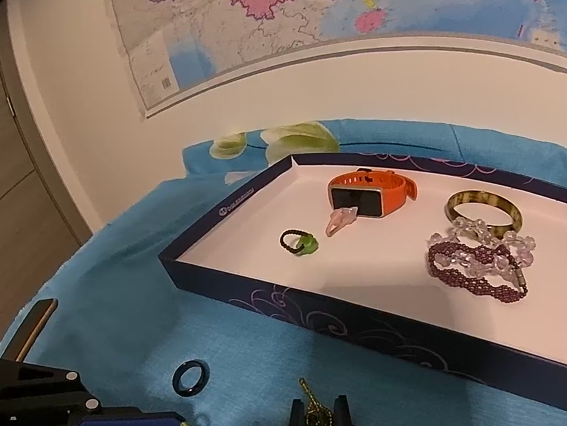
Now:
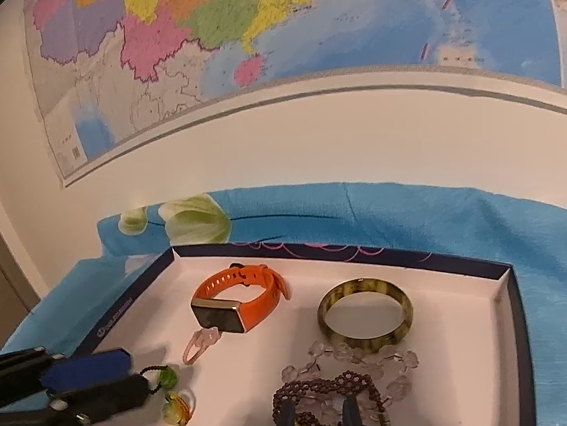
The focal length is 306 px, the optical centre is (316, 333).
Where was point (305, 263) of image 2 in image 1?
[426, 174]
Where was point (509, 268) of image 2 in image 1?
out of view
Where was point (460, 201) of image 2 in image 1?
[546, 152]
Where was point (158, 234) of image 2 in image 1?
[256, 157]
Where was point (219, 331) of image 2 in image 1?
[357, 213]
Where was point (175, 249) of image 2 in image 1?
[293, 156]
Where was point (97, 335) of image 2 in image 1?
[218, 213]
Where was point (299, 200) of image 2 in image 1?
[410, 133]
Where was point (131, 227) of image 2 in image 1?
[225, 151]
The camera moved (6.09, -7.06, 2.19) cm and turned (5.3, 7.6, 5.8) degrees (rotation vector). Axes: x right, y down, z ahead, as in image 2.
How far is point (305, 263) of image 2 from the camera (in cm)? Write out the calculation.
Same point in image 1: (426, 174)
Lens distortion: too large to triangulate
Estimated depth ≈ 22.9 cm
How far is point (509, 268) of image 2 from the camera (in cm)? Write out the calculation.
Same point in image 1: out of view, so can't triangulate
Estimated depth ≈ 16.8 cm
